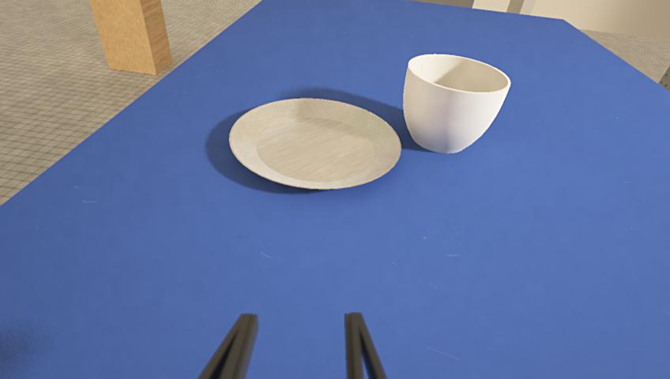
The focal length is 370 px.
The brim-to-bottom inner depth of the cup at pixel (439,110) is 5.8 cm.
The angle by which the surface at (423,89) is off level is 89°.
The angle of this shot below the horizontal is 39°.
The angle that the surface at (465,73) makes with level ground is 88°.
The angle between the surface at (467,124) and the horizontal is 82°.
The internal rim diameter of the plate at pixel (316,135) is 13.8 cm.
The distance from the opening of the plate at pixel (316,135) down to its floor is 1.0 cm.
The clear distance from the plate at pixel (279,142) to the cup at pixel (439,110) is 1.3 cm.
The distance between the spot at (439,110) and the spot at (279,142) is 13.3 cm.
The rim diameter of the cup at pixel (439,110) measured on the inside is 8.0 cm.
